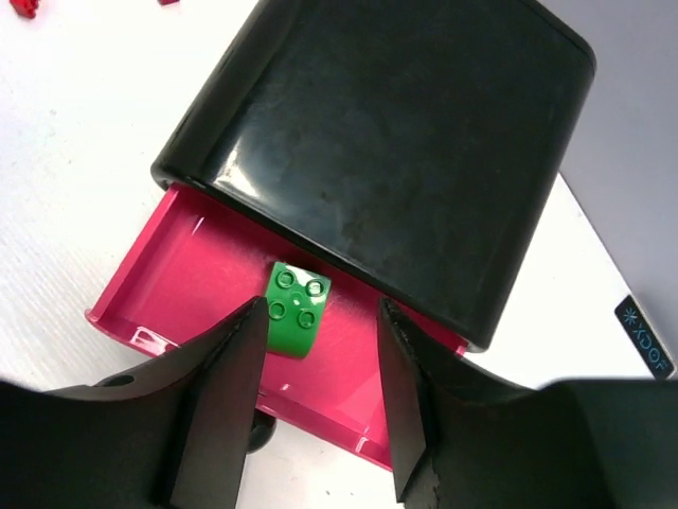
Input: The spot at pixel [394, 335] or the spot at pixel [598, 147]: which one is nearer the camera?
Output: The spot at pixel [394, 335]
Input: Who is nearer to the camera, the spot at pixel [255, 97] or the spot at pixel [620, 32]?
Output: The spot at pixel [255, 97]
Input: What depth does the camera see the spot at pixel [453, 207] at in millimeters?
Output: About 207 millimetres
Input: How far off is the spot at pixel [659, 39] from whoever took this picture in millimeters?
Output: About 323 millimetres
